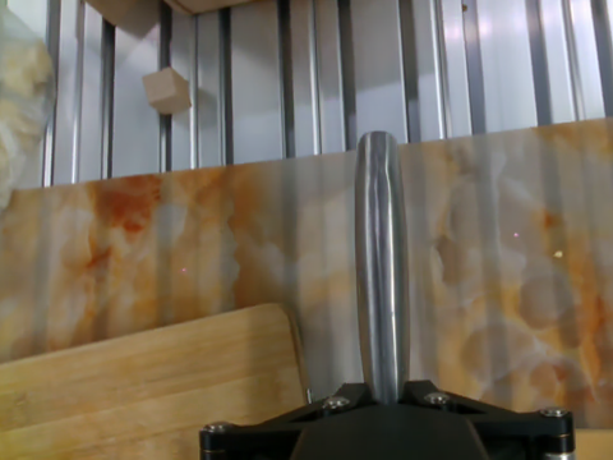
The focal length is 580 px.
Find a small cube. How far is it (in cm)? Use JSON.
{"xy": [164, 83], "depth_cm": 36.0}
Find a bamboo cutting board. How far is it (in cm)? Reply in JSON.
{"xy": [115, 398], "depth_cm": 33.2}
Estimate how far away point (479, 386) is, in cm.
33.2
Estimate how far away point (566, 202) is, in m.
0.344
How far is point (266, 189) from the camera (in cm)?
36.3
